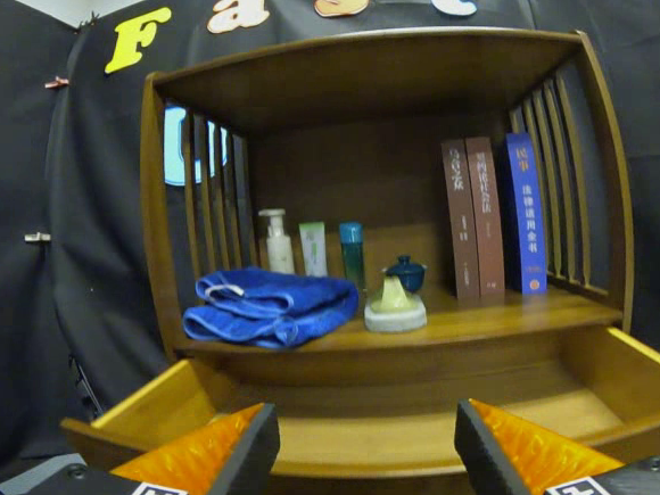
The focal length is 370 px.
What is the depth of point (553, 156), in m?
0.510
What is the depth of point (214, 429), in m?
0.114
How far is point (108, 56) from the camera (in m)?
0.944
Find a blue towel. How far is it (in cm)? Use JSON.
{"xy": [270, 310], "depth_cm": 40.9}
